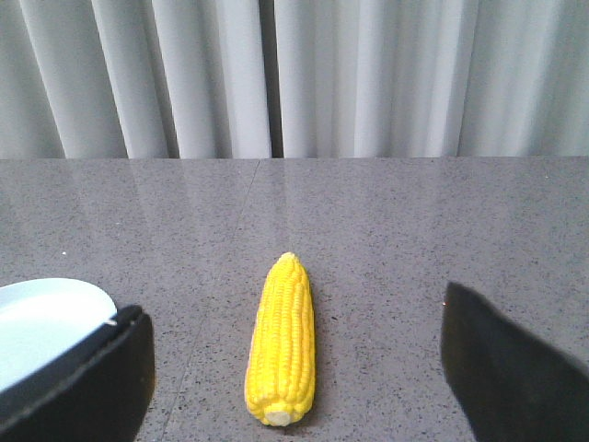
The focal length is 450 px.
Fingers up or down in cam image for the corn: down
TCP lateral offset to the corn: left 0.5 in
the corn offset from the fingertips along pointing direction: 6.5 in
